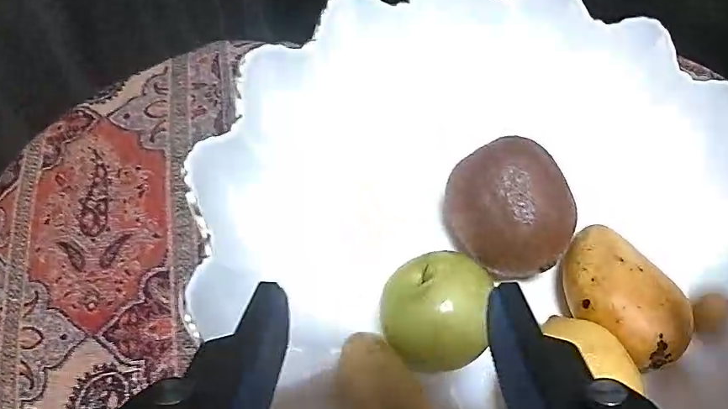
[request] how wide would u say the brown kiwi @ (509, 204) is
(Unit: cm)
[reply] 5.8 cm
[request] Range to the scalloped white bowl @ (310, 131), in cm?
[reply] 24.8 cm
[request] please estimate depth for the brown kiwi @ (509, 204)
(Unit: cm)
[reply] 21.3 cm
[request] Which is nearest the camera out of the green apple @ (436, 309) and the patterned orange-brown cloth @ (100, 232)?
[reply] The green apple
